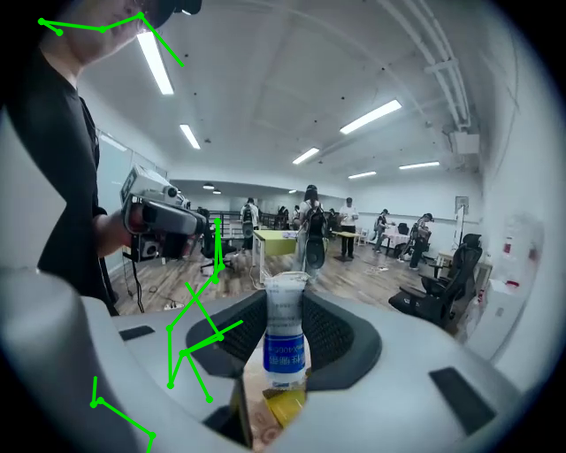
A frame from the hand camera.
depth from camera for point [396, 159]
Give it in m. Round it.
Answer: 3.6 m
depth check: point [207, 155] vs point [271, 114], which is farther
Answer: Point [207, 155]
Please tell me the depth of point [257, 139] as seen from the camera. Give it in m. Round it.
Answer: 4.1 m
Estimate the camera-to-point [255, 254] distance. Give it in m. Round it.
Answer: 2.8 m
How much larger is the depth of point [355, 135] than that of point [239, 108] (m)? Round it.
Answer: 0.4 m
